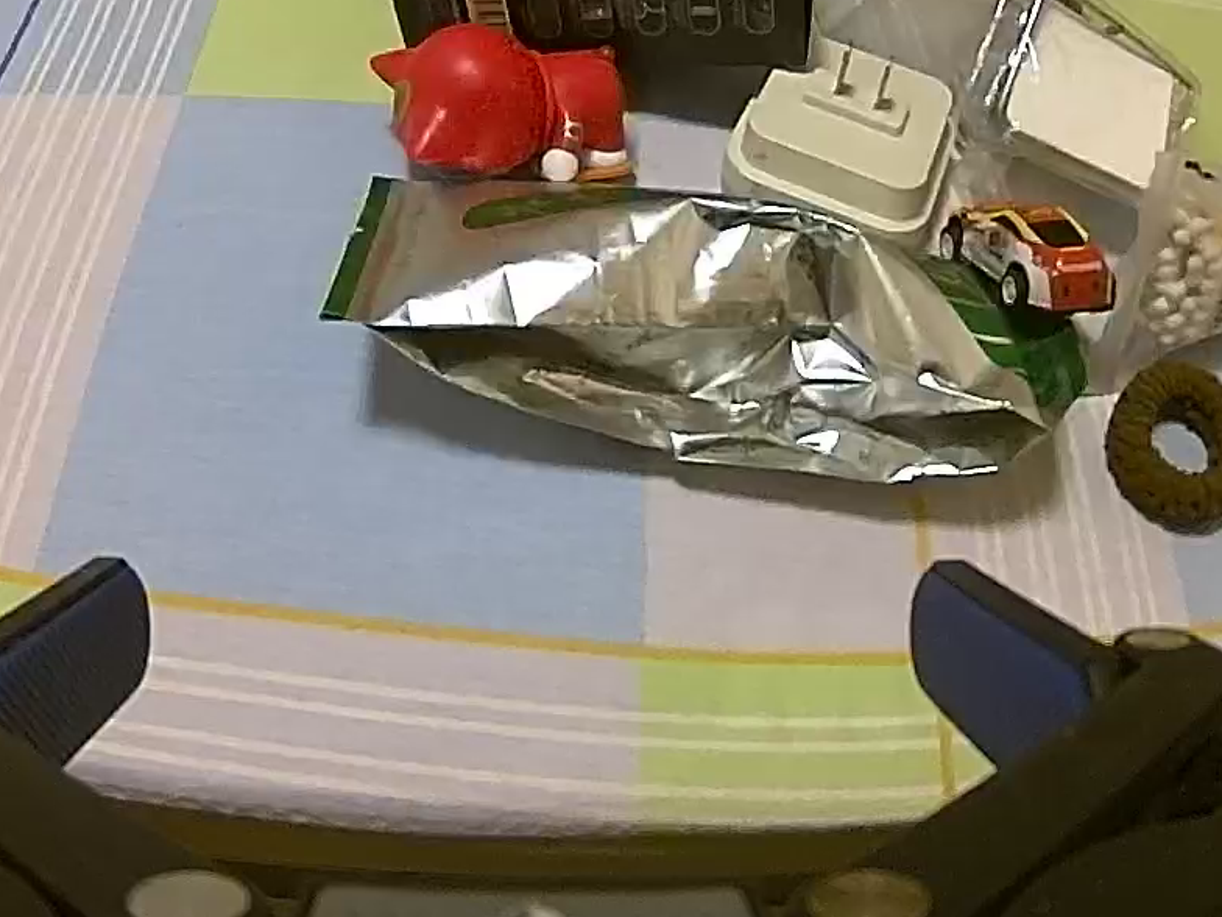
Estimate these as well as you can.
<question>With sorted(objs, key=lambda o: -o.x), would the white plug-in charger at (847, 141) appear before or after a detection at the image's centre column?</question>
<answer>before</answer>
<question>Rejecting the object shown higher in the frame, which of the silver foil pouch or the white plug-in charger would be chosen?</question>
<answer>the silver foil pouch</answer>
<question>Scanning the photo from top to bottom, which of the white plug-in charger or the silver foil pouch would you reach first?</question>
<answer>the white plug-in charger</answer>
